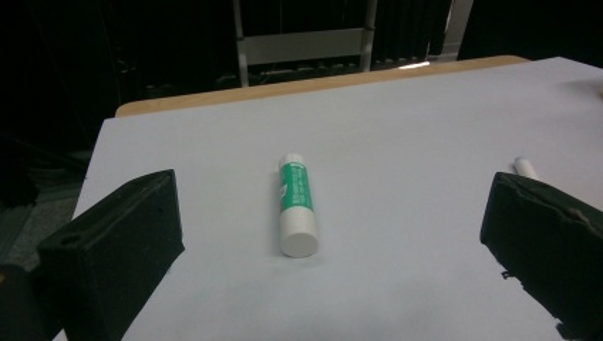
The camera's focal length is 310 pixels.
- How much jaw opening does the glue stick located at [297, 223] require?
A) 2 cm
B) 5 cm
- A
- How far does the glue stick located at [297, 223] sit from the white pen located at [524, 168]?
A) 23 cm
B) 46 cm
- A
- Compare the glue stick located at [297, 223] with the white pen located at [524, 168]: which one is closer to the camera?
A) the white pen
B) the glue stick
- B
